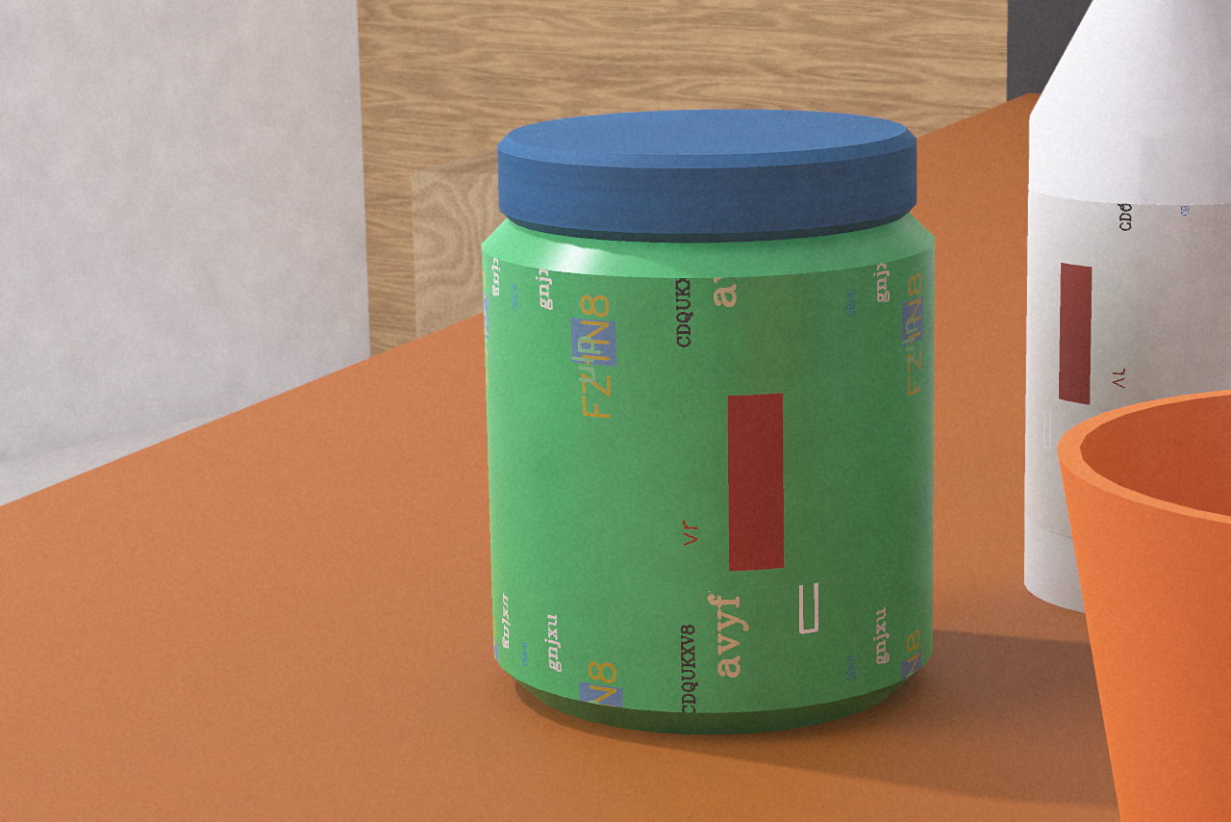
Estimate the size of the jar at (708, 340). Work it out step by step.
True size: about 11.8 cm
Opposite edges: (708, 110), (708, 733)
Apparent size = 733 - 110 = 623 px
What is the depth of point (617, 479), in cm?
48.1
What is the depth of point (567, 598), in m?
0.49
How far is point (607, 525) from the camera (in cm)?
48.4
